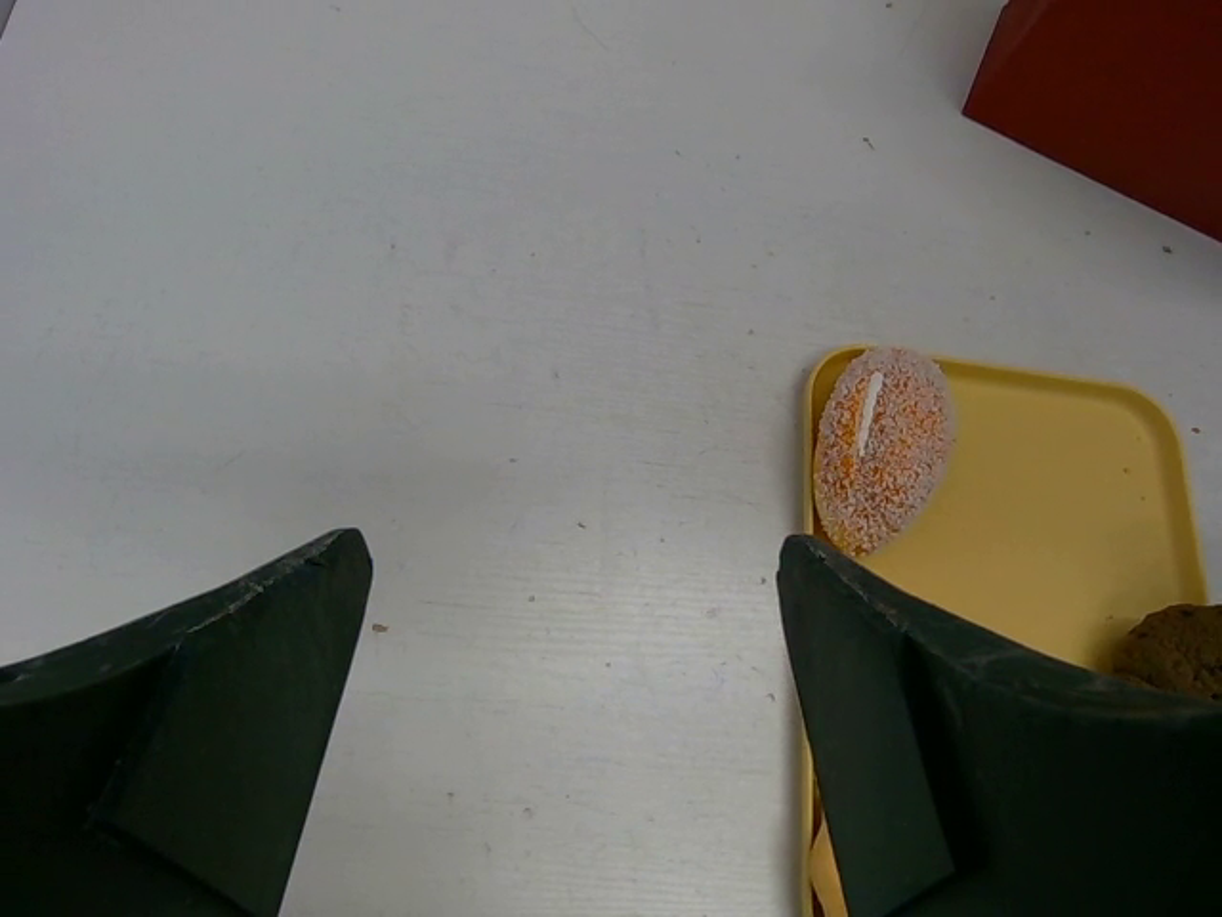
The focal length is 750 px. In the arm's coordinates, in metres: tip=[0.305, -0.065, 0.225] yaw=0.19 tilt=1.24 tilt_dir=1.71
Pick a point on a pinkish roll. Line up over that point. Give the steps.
Pinkish roll: pixel (879, 442)
Going straight down, the gripper lands at: (512, 658)
Gap right in the image ≈ 0.163 m
Gap up in the image ≈ 0.097 m
Image right, in the arm's axes = (cos(yaw), sin(yaw)) = (cos(0.19), sin(0.19)) = (0.982, 0.189)
Image up, in the arm's axes = (-sin(yaw), cos(yaw)) = (-0.189, 0.982)
Move = gap right × image right + gap up × image up = 0.163 × (0.982, 0.189) + 0.097 × (-0.189, 0.982) = (0.142, 0.126) m
Goal = tip + move = (0.305, -0.065) + (0.142, 0.126) = (0.447, 0.061) m
Distance to move = √(0.142² + 0.126²) = 0.190 m
Lined up before moving (within 0.02 m)? 0.190 ≥ 0.02, so no
